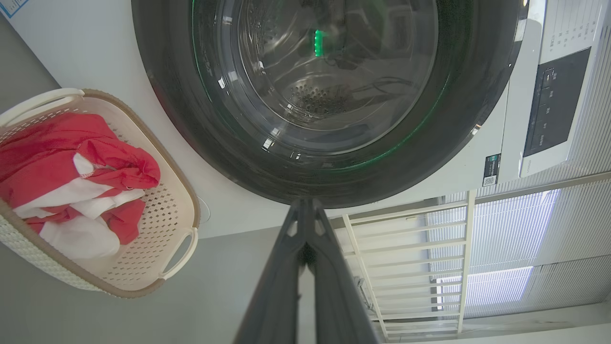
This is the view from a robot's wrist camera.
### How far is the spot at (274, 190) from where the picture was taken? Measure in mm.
approximately 431mm

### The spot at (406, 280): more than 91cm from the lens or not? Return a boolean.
true

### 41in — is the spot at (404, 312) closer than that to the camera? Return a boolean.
false

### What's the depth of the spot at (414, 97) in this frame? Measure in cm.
approximately 34cm

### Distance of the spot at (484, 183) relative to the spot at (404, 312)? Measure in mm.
approximately 2353mm

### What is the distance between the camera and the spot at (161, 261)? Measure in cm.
approximately 41cm

